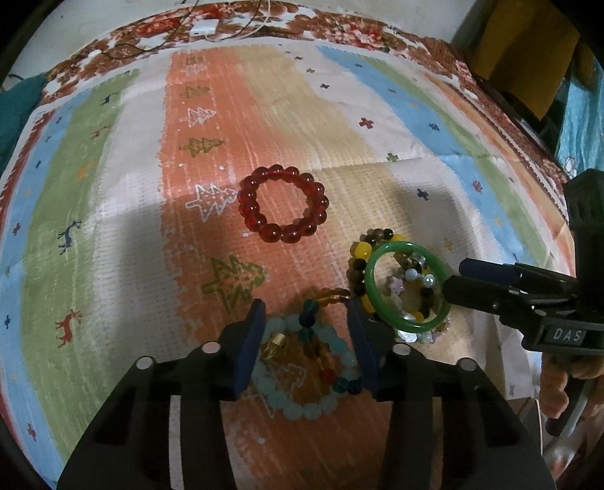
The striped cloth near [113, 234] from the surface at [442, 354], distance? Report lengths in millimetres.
273
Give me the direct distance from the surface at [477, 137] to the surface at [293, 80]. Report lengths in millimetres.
405
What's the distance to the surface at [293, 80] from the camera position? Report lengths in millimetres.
280
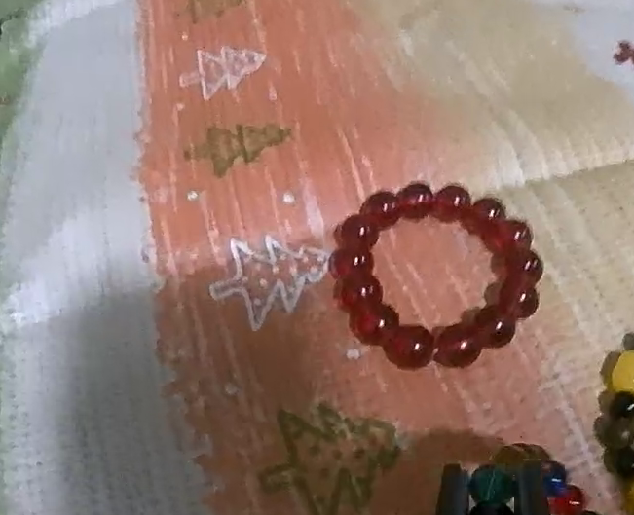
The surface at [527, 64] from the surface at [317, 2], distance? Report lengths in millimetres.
122
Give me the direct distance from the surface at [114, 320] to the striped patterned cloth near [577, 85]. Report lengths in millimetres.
218
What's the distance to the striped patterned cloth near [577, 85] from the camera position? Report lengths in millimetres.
249
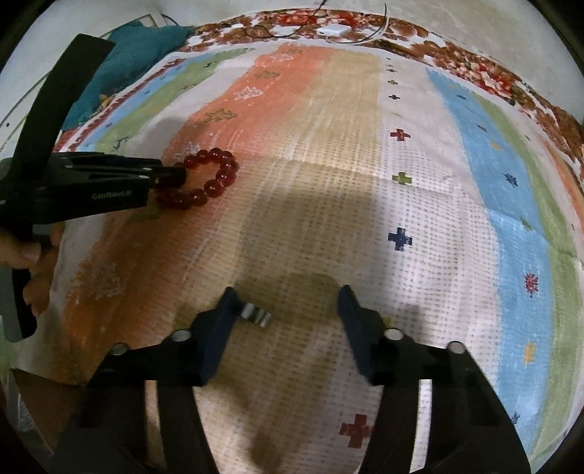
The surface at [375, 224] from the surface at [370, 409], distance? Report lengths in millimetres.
110
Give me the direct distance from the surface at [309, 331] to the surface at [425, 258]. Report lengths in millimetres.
83
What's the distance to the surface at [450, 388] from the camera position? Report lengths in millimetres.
46
